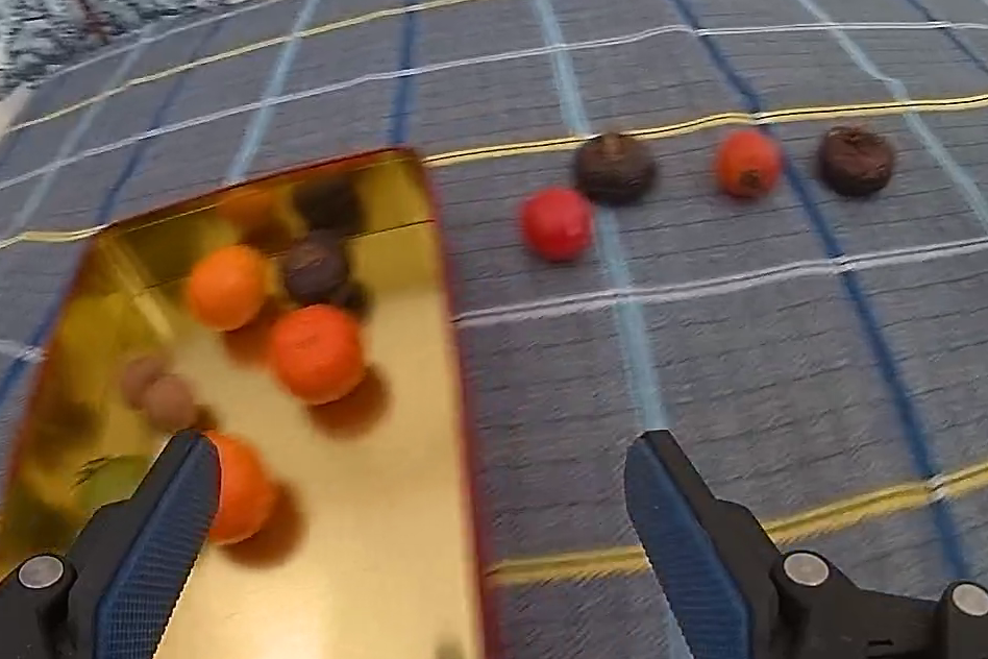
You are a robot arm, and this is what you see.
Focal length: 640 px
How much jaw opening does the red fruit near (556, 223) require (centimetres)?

3.2 centimetres.

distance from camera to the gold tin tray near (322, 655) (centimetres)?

18.7 centimetres.

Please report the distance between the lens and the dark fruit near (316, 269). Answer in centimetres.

28.0 centimetres.

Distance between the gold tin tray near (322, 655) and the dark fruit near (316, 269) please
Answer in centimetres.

16.0 centimetres.

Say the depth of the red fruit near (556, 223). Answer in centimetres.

26.6 centimetres.

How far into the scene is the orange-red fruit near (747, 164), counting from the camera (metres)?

0.263 metres.

